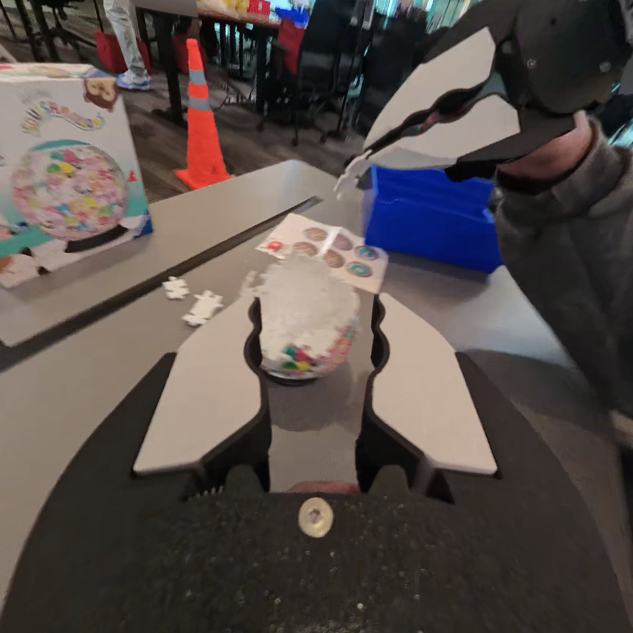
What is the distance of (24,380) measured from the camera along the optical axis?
273 millimetres

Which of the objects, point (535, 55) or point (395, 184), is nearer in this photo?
point (535, 55)

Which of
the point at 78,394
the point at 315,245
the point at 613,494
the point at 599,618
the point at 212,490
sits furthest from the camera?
the point at 315,245

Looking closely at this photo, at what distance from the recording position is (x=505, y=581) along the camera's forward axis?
42 mm

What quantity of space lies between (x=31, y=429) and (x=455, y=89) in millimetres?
411

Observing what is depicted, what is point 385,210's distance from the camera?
484 mm

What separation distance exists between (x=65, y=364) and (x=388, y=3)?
7.03 meters

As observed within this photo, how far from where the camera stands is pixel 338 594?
0.04 meters

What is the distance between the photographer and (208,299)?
37.9cm

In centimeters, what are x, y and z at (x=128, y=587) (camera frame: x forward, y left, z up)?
(4.2, 2.7, -3.9)

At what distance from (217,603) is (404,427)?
0.05 meters

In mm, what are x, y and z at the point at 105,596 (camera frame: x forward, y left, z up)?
(41, 30, -40)

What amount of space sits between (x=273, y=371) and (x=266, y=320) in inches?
1.95

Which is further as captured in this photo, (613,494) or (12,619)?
(613,494)

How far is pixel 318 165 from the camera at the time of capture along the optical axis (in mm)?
2526

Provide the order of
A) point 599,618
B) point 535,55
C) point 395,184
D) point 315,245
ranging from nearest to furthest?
point 599,618 → point 535,55 → point 315,245 → point 395,184

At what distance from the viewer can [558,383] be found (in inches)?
15.68

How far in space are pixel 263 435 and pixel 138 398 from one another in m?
0.03

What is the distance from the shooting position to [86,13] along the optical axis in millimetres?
4438

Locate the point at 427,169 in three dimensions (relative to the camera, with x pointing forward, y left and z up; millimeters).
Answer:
(614, -237, 314)

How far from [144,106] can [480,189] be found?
3.23 meters

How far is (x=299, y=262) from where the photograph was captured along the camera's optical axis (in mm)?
304

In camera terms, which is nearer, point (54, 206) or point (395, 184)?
point (54, 206)
